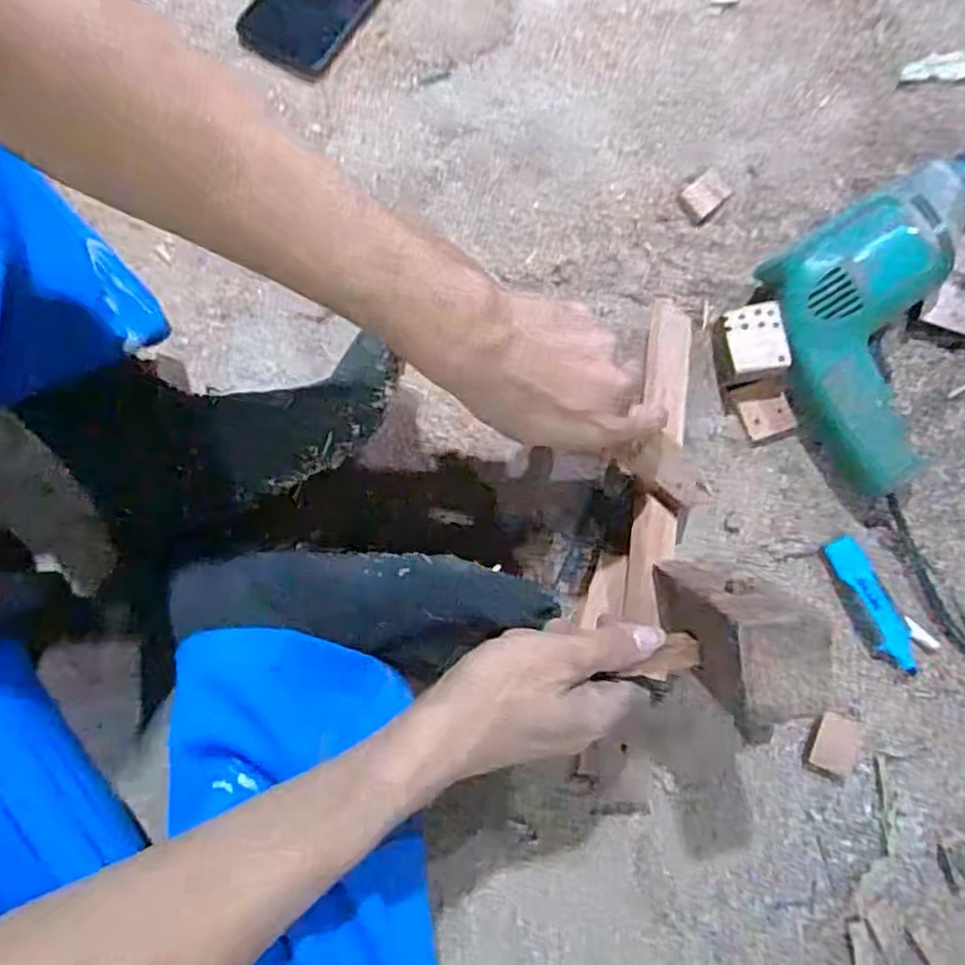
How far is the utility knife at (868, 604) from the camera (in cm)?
48.3
